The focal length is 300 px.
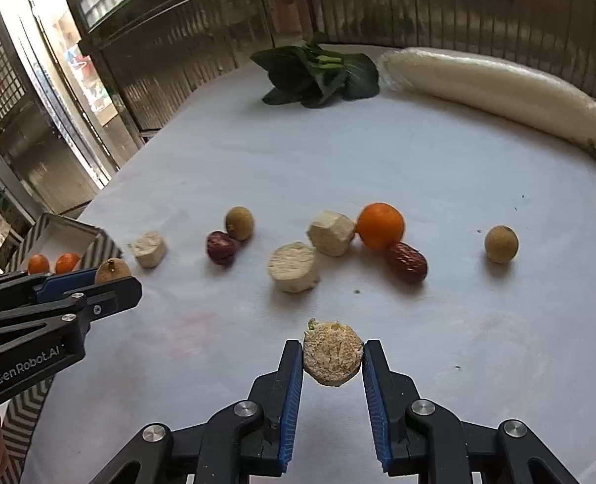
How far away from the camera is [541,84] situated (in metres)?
0.208

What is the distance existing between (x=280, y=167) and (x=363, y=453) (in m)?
0.242

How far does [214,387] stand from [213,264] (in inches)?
3.67

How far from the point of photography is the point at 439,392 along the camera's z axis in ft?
0.434

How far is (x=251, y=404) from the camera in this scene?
7.7 cm

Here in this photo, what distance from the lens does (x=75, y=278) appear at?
152 mm

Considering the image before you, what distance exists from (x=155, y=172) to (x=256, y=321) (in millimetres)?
265

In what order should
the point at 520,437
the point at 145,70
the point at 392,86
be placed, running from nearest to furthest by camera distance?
the point at 520,437 → the point at 392,86 → the point at 145,70

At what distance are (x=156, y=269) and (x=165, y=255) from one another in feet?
0.050

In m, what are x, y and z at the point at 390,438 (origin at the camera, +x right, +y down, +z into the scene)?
(0.023, 0.050, 0.063)

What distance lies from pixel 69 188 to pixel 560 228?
2.430 meters

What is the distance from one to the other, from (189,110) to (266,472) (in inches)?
20.61

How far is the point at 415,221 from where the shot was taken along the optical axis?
0.206 meters

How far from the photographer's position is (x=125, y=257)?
0.853 feet

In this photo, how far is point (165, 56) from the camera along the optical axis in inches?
27.65

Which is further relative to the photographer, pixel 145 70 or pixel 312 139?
pixel 145 70

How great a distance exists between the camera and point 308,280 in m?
0.183

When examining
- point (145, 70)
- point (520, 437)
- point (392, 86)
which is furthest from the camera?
point (145, 70)

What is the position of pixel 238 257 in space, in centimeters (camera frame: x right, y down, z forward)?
(-4.4, 1.1, 22.3)

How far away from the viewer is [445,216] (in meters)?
0.203

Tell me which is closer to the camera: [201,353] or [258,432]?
[258,432]

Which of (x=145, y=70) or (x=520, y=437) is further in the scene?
(x=145, y=70)

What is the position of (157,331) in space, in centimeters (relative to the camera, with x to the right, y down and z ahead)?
(-10.3, 6.2, 19.9)
